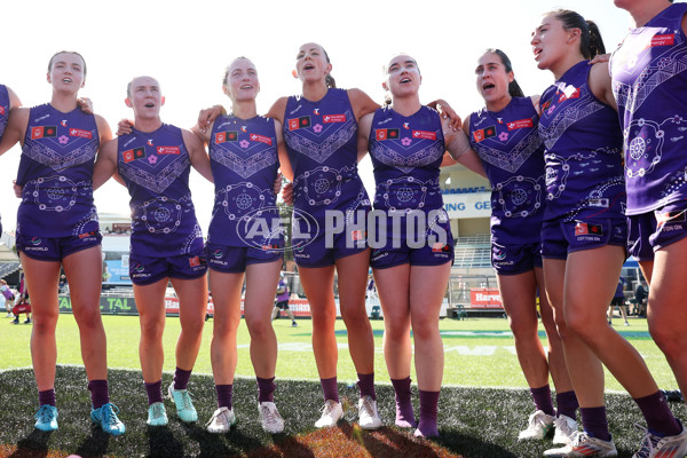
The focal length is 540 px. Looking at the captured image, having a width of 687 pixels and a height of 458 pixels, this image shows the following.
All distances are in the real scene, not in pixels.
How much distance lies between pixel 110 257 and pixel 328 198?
4276cm

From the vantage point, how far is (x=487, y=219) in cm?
3962

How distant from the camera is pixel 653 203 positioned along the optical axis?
7.14 ft

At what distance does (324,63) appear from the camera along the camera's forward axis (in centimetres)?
385

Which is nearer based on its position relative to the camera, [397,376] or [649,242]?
[649,242]

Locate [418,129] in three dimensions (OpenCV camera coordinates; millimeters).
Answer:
(501, -661, 3586)

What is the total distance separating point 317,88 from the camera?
383 centimetres

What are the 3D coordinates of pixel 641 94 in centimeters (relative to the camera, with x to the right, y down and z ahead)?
(125, -56, 224)

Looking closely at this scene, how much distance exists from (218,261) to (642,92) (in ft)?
8.58

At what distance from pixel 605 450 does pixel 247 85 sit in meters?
3.18

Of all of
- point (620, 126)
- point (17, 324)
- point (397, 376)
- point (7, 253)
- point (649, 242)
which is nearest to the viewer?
point (649, 242)

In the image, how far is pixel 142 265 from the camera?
3863 millimetres

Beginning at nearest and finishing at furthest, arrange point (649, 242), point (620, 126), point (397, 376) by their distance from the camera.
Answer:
point (649, 242) < point (620, 126) < point (397, 376)

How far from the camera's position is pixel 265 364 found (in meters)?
3.59

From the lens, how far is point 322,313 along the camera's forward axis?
3.72m

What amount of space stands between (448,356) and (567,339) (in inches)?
219

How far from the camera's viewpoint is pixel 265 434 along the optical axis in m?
3.38

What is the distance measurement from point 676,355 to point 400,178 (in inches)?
74.4

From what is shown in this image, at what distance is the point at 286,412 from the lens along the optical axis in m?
4.05

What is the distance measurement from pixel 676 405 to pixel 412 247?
95.5 inches

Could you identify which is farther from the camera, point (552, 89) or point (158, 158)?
point (158, 158)

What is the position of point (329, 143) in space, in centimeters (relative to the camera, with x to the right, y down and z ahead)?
(-10, -59, 370)
